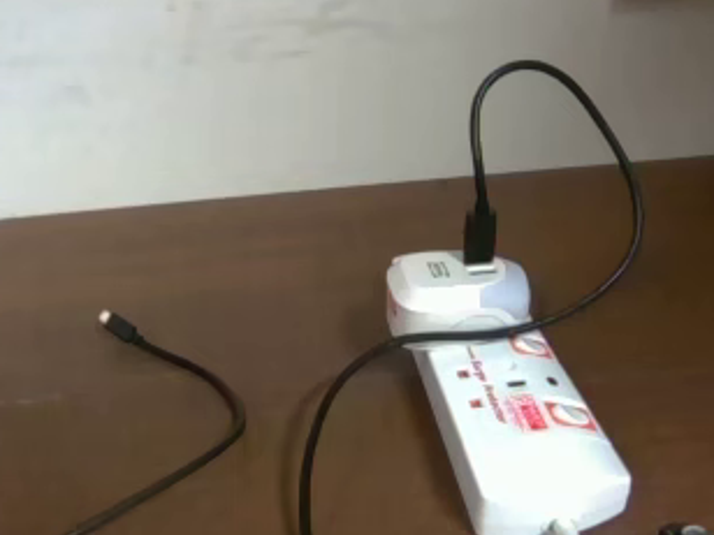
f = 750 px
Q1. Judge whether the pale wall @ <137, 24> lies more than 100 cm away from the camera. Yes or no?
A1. no

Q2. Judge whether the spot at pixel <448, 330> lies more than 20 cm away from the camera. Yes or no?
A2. yes

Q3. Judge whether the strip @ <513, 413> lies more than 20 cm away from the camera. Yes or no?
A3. yes

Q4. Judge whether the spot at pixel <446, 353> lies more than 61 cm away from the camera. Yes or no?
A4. no

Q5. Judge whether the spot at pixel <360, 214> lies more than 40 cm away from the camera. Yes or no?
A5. yes

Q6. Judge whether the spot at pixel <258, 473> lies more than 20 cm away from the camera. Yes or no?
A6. yes

